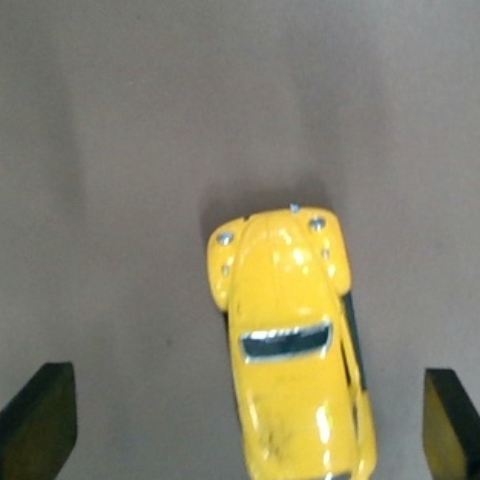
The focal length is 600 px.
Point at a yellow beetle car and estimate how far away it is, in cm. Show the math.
Position in the image: (278, 264)
Edge pixels: (233, 371), (358, 346)
Apparent span = √((358 - 233)² + (371 - 346)²) = 127 px
Real span ≈ 4.0 cm
Distance from the camera = focal length · real span / apparent span = 600 · 4.0 / 127 = 18.9 cm
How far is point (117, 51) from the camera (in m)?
0.206
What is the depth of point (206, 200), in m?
0.212
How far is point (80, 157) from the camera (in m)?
0.210
